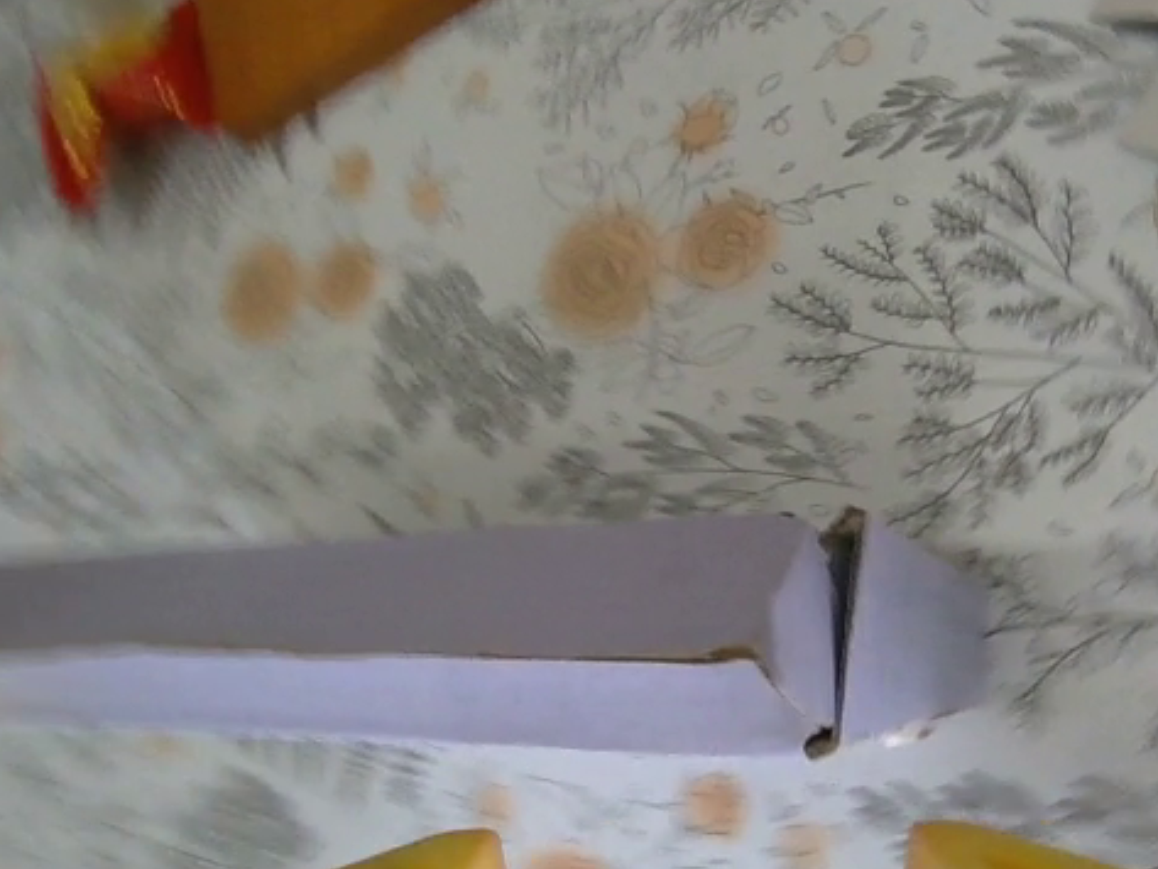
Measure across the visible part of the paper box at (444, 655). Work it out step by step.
True span ≈ 3.0 cm
Endpoints: (443, 534), (446, 739)
Span in pixels = √((446 − 443)² + (739 − 534)²) = 205 px
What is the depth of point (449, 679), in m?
0.12
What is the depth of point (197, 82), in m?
0.35
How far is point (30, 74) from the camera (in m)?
0.43
